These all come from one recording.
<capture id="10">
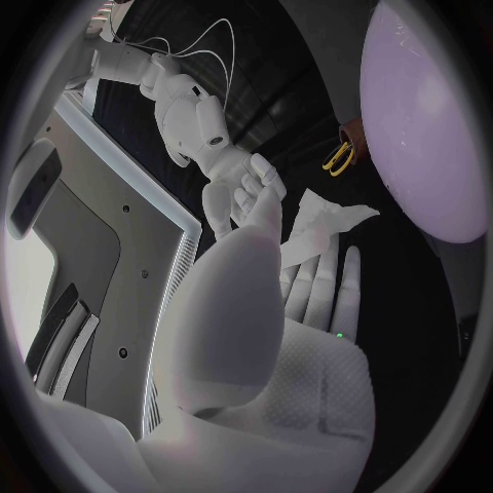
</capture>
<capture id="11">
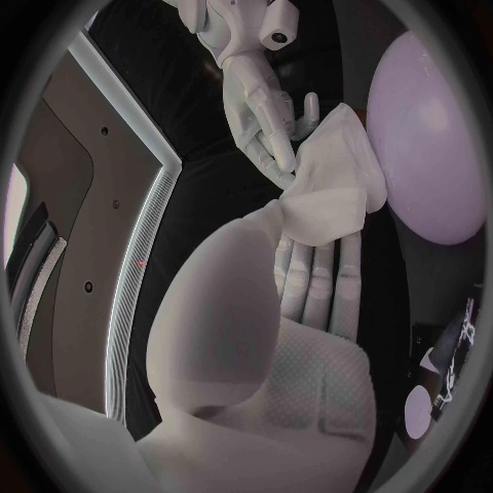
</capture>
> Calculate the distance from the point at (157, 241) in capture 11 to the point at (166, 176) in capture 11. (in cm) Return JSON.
{"result_cm": 55.6}
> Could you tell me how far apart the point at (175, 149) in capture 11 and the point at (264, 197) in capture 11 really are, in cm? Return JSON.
{"result_cm": 124.2}
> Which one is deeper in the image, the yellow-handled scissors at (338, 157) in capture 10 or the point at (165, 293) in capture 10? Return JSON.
{"result": "point at (165, 293) in capture 10"}
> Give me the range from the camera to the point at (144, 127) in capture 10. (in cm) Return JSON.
{"result_cm": 86.5}
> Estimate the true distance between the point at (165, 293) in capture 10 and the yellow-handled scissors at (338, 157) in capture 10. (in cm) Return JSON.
{"result_cm": 143.2}
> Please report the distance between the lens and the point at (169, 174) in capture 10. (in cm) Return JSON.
{"result_cm": 124.6}
